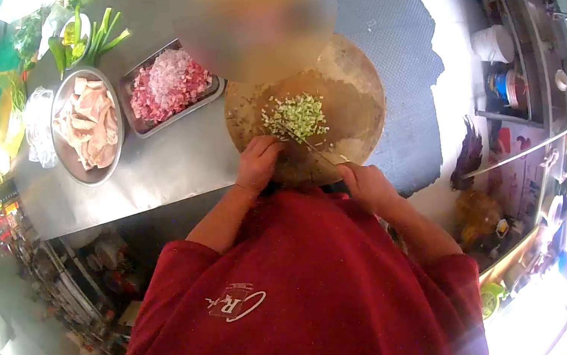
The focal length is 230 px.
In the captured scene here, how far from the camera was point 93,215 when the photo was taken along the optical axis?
2.242 ft

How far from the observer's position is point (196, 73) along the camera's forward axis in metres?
0.50

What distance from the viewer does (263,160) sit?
0.46m

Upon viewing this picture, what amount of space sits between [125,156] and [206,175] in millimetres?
292

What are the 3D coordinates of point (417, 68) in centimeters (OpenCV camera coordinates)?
(86.6, -67.4, 116.7)

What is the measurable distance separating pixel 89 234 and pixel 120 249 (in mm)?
388

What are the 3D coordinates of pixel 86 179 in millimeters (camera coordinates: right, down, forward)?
(-625, 14, 537)

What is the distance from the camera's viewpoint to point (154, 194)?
64.6 centimetres

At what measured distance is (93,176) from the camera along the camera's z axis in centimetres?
54.4

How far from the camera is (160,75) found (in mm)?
447

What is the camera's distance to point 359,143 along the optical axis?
1.665ft

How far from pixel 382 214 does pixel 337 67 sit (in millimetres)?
317

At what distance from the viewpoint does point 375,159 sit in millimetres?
1360

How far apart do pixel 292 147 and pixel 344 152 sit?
0.397ft

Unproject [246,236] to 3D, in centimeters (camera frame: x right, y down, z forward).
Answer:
(-6.9, 11.2, 42.2)

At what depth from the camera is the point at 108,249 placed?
140.4 cm
